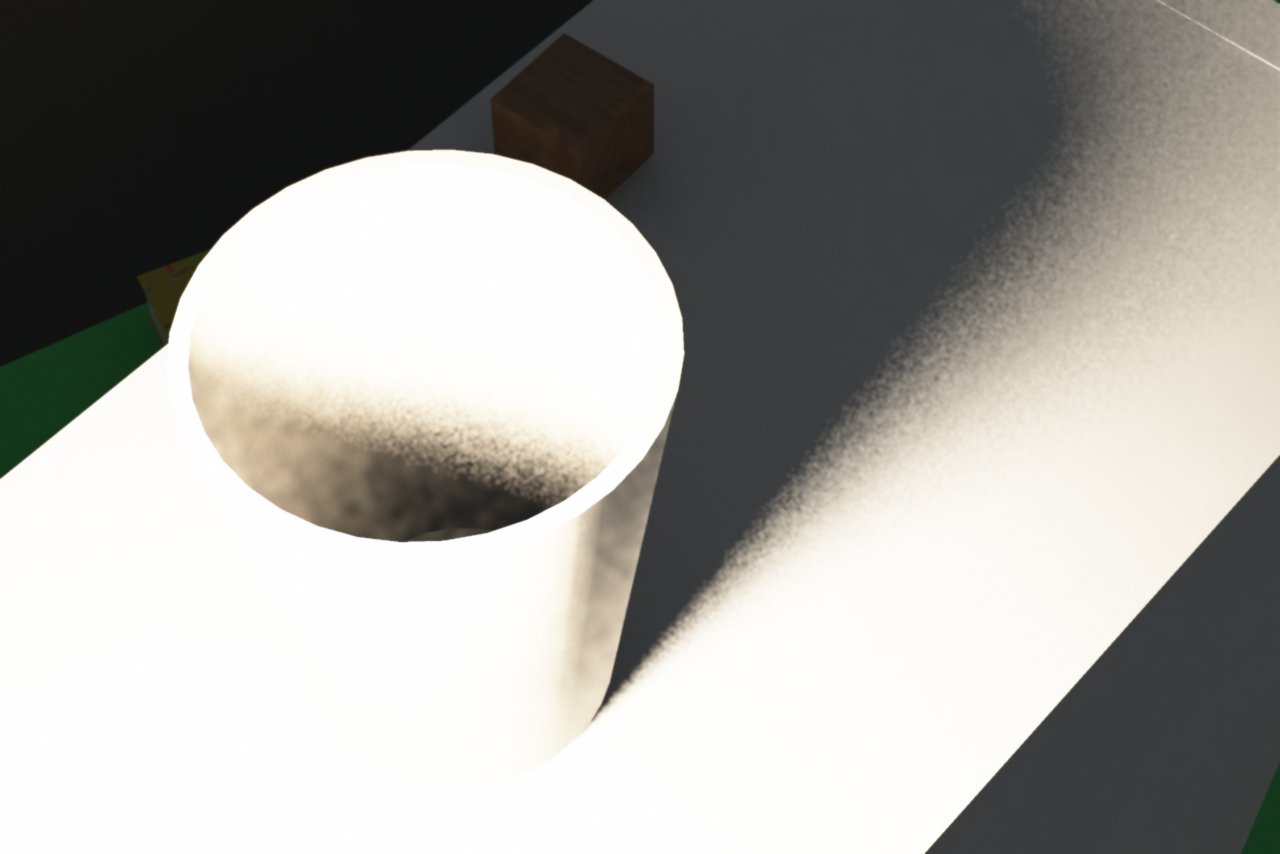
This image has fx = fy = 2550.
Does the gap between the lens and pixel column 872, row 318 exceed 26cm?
yes
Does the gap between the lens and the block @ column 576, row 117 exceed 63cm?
no
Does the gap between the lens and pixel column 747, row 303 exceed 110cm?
no
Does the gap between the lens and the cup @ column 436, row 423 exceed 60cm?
no
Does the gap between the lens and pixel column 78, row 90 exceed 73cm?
yes
